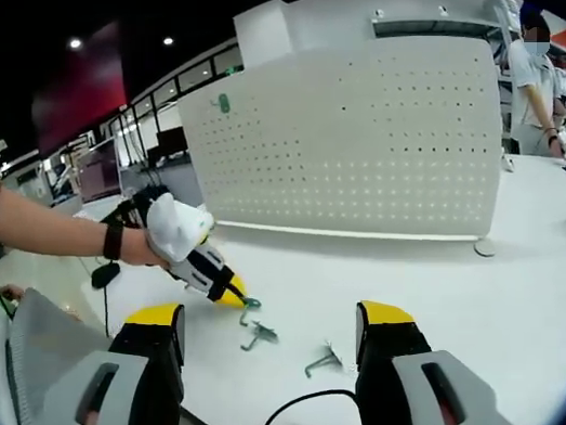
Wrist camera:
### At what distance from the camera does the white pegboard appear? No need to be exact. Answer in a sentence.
The camera depth at the white pegboard is 331 mm.

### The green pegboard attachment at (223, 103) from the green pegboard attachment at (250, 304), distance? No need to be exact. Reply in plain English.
Straight-line distance, the green pegboard attachment at (223, 103) to the green pegboard attachment at (250, 304): 415 mm.

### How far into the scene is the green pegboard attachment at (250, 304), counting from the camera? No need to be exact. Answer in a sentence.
From the look of it, the green pegboard attachment at (250, 304) is 331 mm from the camera.

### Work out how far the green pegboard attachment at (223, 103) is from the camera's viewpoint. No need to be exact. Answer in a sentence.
The distance between the lens and the green pegboard attachment at (223, 103) is 480 mm.

